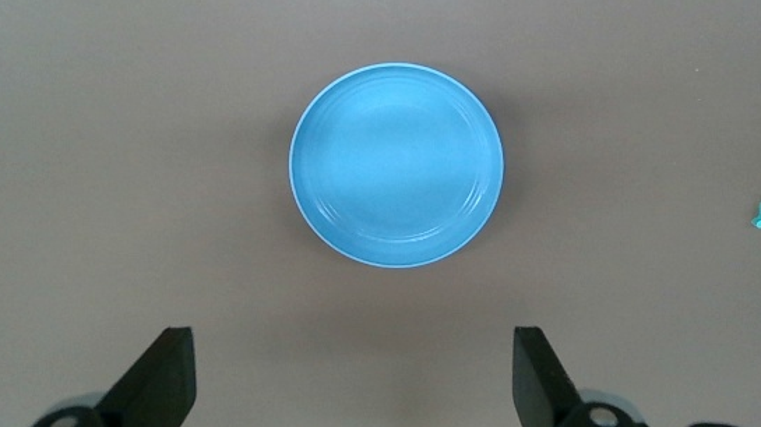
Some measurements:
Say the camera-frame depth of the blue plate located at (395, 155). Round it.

52 centimeters

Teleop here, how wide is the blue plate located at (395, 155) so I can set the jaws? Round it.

20 centimeters

